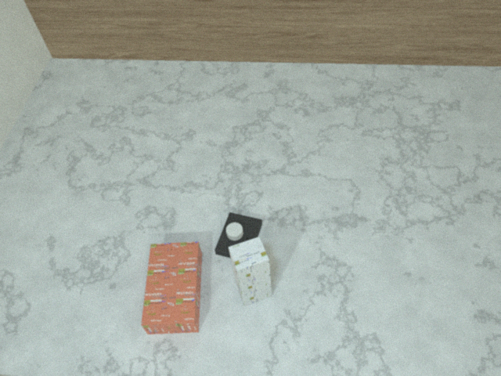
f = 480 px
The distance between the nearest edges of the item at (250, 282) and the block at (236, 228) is 4.3 centimetres.
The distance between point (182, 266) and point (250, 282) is 17.4 centimetres.
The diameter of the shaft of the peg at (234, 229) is 3.9 centimetres.
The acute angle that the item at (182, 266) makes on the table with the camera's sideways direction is 89 degrees.
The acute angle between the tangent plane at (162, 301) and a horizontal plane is 0 degrees.
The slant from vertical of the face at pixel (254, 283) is 0 degrees.
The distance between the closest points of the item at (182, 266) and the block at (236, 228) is 3.2 centimetres.
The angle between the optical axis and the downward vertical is 36 degrees.
